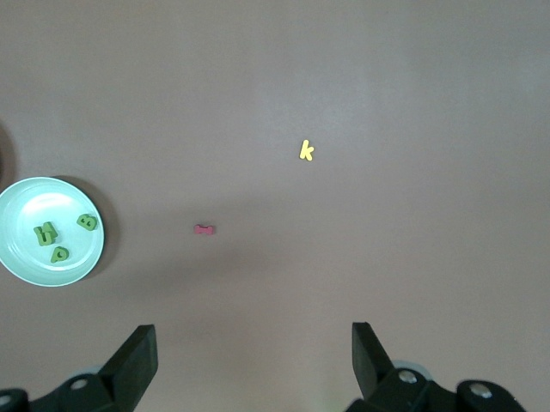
what depth is the spot at pixel (113, 369) at
No need to be exact. about 11 cm
Is the spot at pixel (228, 121) in excess of 30 cm from the lens? Reply YES or NO. YES
What's the range from the camera to the spot at pixel (525, 163)? No need to be exact. about 61 cm
The spot at pixel (67, 20) is less than 130 cm from camera, true? Reply YES or NO. YES
Tell me the distance from the viewpoint to the spot at pixel (282, 51). No need to be exact. about 57 cm
How far away from the viewer does the spot at pixel (252, 124) sit? No need to be exact. about 59 cm
What's the distance from my viewpoint to the spot at pixel (67, 132)? No need to be exact. about 58 cm
Judging from the image, how far is the spot at pixel (525, 163) from the spot at pixel (67, 20)? No need to be exact. about 85 cm
